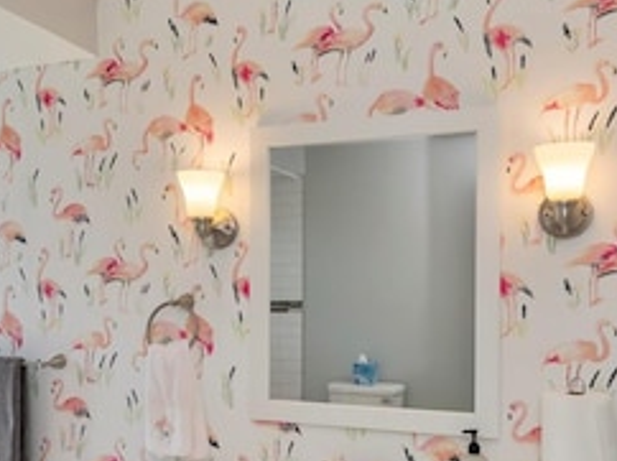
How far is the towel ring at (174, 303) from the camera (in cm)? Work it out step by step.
Edge pixels: (144, 333), (195, 297)
True size ≈ 20.8 cm
Size in pixels = √((195 − 144)² + (333 − 297)²) = 62 px
Focal length ≈ 670 px
Depth = focal length × true size ÷ size in pixels = 670 × 20.8 ÷ 62 = 224.8 cm
